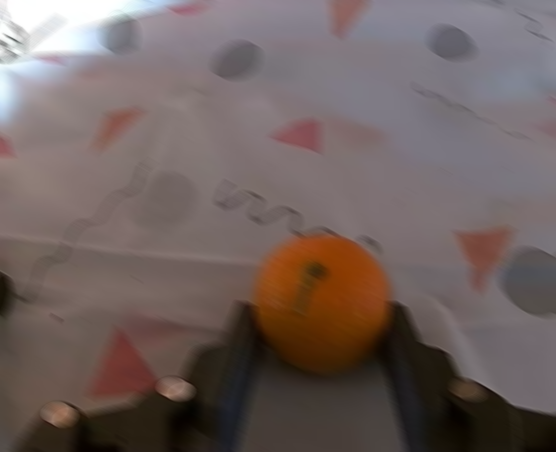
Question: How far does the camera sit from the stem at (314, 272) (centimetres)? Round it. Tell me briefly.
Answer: I'd estimate 10 centimetres.

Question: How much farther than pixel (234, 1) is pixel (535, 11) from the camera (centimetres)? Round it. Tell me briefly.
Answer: About 4 centimetres further away.

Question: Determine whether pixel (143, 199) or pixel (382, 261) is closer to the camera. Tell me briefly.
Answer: Looks like pixel (382, 261).

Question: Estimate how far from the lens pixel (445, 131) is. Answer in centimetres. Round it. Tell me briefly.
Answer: The camera is 18 centimetres from pixel (445, 131).

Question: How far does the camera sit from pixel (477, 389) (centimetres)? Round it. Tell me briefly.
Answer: I'd estimate 7 centimetres.

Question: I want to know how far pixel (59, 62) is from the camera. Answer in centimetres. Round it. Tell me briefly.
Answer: It's 24 centimetres away.

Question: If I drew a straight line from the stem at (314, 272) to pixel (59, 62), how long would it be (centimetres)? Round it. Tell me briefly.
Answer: Best guess: 26 centimetres.

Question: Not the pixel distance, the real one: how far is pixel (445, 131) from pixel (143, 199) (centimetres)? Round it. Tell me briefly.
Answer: It comes to 15 centimetres.

